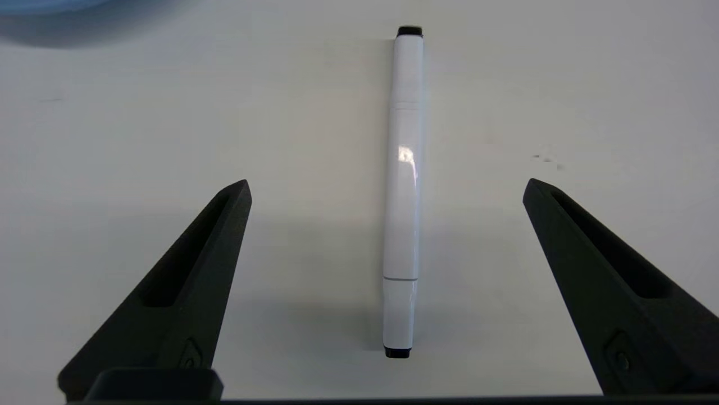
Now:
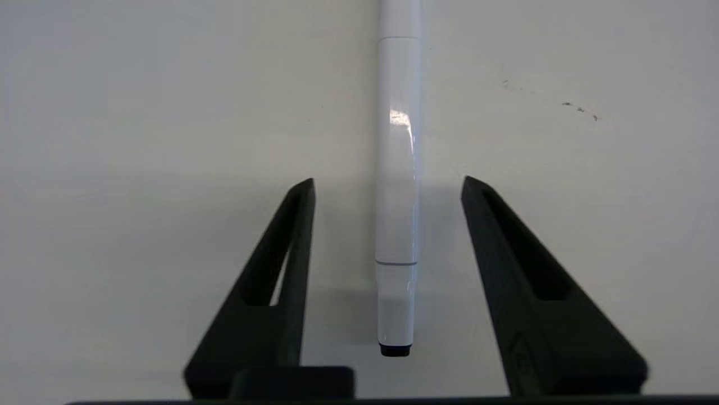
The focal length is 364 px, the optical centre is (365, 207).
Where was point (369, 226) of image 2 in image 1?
[379, 249]
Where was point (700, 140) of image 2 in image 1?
[639, 188]
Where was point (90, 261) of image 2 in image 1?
[144, 271]
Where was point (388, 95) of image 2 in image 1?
[397, 143]
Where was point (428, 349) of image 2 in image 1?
[425, 353]
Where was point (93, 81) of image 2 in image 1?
[161, 125]
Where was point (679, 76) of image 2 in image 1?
[620, 139]
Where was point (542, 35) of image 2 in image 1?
[517, 104]
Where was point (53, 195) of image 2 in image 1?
[118, 215]
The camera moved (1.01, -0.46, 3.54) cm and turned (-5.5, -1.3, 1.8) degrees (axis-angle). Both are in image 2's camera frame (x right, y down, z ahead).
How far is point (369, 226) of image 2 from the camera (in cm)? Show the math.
Match in image 1: (379, 249)
Lens distortion: small
Corrected for the turn = (379, 249) rotated by (5.5, 1.3, -1.8) degrees = (388, 213)
Shift in x = 388 - 369 = 19 px
Pixels from centre = 388 - 365 = 23 px
Depth = (focal length · move right - pixels from centre · move ahead) / shift = (364 · 1.01 - 23 · 3.54) / 19 = (367.64 - 81.42) / 19 = 286.22 / 19 = 15.1 cm
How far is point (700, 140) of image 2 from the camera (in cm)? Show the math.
Match in image 1: (639, 188)
Lens distortion: small
Corrected for the turn = (639, 188) rotated by (5.5, 1.3, -1.8) degrees = (654, 143)
Shift in x = 654 - 700 = -46 px
Pixels from centre = 654 - 365 = 289 px
Depth = (focal length · move right - pixels from centre · move ahead) / shift = (364 · 1.01 - 289 · 3.54) / (-46) = (367.64 - 1023.06) / (-46) = -655.42 / (-46) = 14.2 cm
